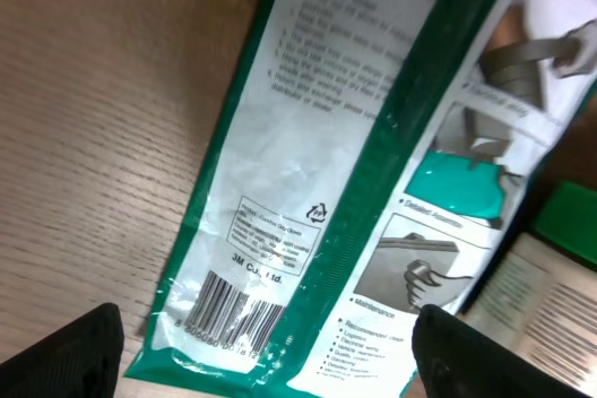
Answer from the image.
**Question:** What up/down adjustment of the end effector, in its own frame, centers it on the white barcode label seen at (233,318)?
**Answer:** Down 47 mm

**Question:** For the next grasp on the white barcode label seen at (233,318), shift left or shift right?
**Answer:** Left

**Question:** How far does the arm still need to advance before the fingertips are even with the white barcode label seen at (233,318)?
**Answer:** About 49 mm

